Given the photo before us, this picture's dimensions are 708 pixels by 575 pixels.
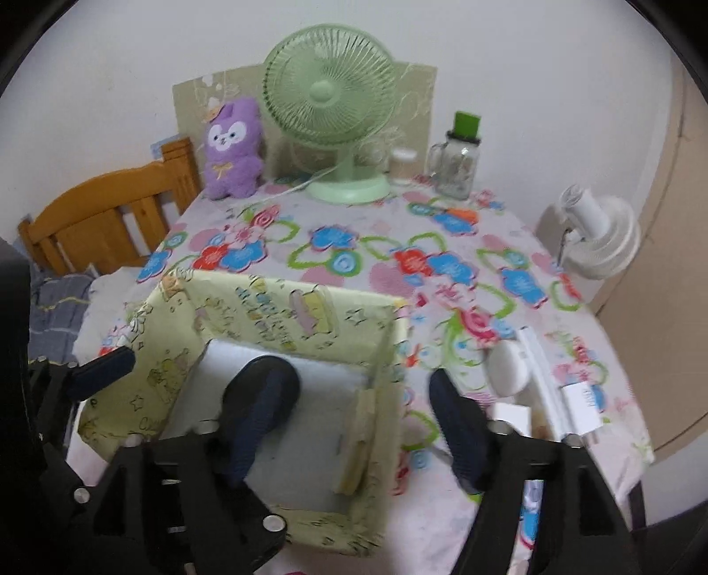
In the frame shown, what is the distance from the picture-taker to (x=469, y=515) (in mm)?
152

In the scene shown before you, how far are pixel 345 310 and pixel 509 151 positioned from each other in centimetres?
68.8

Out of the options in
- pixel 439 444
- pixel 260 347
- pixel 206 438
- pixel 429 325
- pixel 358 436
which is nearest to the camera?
pixel 206 438

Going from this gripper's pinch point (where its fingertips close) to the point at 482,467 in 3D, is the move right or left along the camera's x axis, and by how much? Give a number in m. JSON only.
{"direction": "right", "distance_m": 0.035}

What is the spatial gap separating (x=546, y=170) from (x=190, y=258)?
90.5 cm

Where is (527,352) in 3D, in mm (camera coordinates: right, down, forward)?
(162, 46, 210)

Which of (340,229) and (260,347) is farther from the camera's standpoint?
(340,229)

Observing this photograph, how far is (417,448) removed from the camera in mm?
197

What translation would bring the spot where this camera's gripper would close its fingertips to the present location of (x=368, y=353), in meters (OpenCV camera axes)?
(0.012, 0.003, 0.082)

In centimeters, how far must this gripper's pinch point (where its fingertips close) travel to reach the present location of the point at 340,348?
8.4

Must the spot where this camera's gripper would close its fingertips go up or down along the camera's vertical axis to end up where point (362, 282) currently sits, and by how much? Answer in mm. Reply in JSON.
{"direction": "up", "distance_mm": 61}

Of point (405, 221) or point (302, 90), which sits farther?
point (405, 221)

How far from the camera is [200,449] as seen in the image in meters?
0.063

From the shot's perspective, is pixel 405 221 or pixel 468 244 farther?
pixel 405 221

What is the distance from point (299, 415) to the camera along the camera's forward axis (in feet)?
0.684

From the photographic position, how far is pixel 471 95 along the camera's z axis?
17.76 inches

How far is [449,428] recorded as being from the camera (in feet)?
0.269

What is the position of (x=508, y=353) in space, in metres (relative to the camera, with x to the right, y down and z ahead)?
(0.141, 0.045, 0.213)

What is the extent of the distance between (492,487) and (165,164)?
72.8 centimetres

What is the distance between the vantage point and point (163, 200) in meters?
0.564

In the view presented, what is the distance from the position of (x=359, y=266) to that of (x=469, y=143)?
34.7cm

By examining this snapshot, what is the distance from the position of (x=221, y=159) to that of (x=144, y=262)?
0.469 meters

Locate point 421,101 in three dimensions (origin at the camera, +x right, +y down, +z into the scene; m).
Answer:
(0.158, -0.453, 0.473)

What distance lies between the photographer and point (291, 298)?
7.45 inches

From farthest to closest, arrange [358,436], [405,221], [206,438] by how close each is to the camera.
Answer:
[405,221]
[358,436]
[206,438]

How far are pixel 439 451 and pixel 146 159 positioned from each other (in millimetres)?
826

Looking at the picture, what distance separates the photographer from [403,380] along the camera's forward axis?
0.138 m
